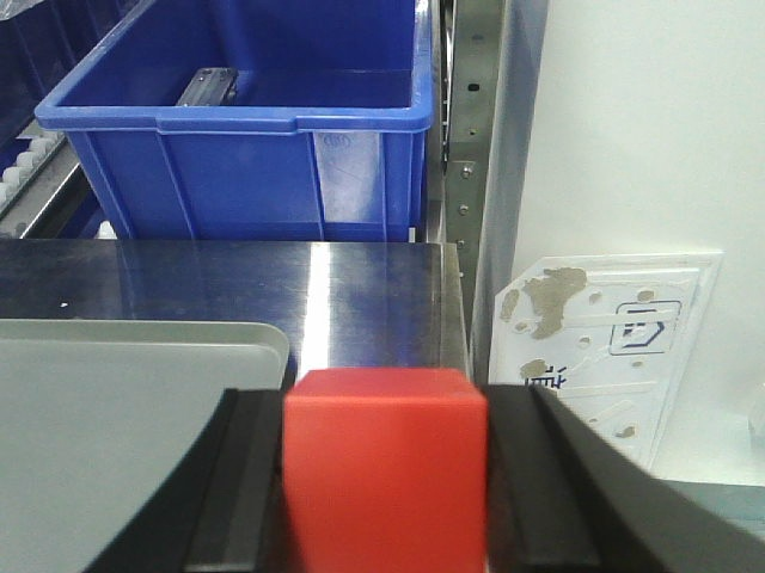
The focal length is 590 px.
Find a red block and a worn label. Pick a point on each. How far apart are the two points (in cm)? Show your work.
Red block: pixel (385, 472), depth ≈ 9.3 cm
Worn label: pixel (610, 346), depth ≈ 93.5 cm
Difference across the image ≈ 36.3 cm
Depth difference = 93.5 - 9.3 = 84.2 cm
Total distance = √(difference across the image² + depth difference²) = √(36.3² + 84.2²) = 91.7 cm
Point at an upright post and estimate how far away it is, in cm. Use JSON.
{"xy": [472, 155], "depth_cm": 67.9}
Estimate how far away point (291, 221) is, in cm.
59.3
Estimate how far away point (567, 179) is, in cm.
77.8
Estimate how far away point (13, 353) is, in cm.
46.0
